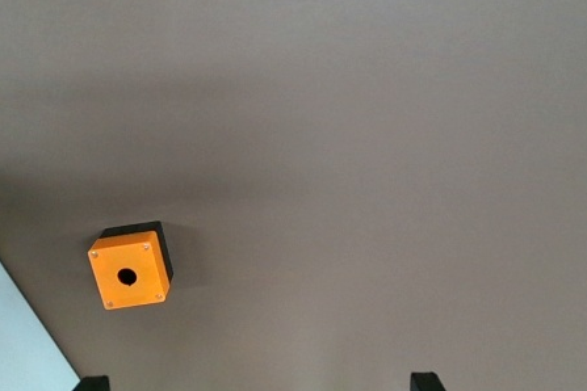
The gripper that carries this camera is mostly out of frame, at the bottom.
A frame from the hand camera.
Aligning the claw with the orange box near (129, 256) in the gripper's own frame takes 17.1 centimetres left and 5.5 centimetres down.
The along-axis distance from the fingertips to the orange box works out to 40.3 centimetres.
